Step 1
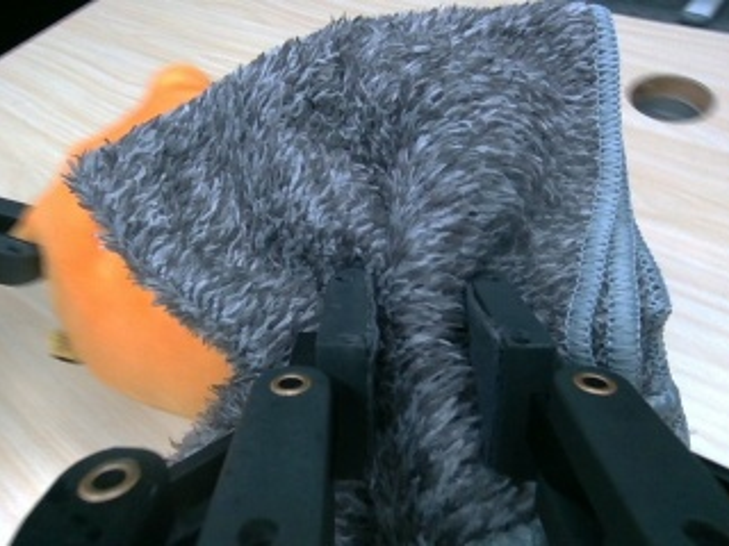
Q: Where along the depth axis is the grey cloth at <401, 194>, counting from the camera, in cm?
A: 9.5
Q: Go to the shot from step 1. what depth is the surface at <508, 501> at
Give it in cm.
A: 7.2
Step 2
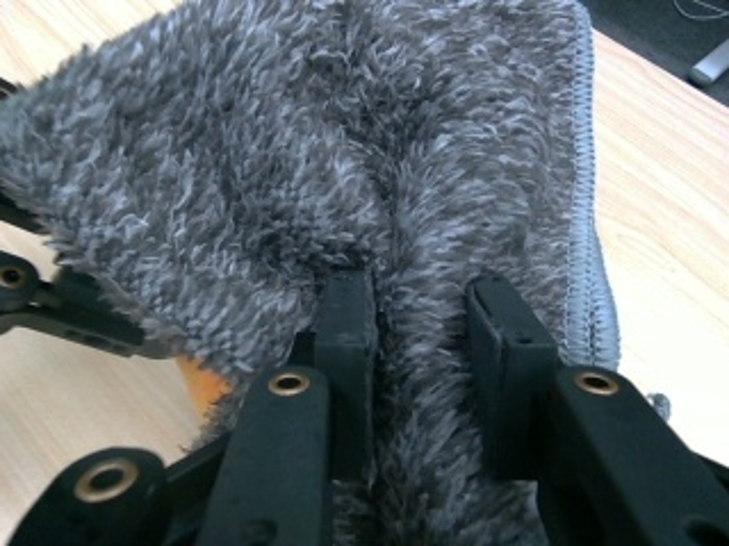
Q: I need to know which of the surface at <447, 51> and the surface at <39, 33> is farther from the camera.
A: surface at <39, 33>
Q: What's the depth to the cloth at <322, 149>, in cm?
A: 9.5
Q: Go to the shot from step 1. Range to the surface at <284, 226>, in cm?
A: 9.7
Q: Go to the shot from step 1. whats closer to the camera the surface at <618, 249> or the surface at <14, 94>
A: surface at <618, 249>
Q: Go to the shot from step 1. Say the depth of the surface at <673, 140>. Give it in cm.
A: 29.1
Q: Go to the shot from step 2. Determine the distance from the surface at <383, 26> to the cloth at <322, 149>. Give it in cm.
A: 2.9
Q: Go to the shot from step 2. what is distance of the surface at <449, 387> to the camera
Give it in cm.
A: 8.4
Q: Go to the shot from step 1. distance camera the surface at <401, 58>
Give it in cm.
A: 10.9
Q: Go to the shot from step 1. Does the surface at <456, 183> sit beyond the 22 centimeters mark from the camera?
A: no
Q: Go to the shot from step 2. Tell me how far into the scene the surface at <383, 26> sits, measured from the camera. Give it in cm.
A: 10.0
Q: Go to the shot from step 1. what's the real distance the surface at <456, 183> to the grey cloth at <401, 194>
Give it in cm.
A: 1.1
